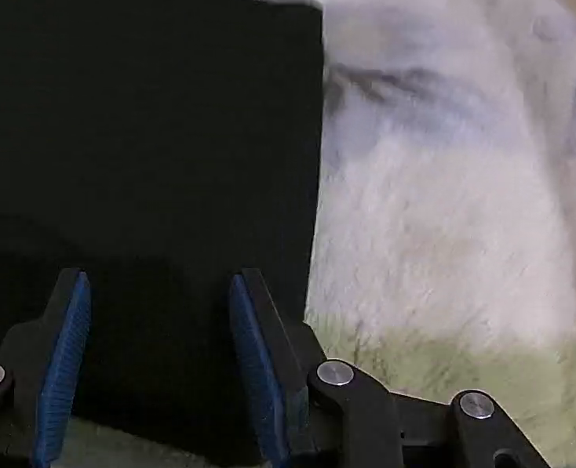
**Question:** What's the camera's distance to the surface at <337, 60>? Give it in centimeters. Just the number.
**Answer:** 22.6

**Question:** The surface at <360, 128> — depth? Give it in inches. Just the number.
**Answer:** 7.8

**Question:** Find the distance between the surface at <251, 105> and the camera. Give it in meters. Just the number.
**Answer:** 0.176

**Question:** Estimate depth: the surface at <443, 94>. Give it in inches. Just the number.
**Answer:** 8.6

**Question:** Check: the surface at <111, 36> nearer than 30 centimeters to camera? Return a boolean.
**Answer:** True

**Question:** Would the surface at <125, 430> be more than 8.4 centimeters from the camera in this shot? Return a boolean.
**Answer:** True

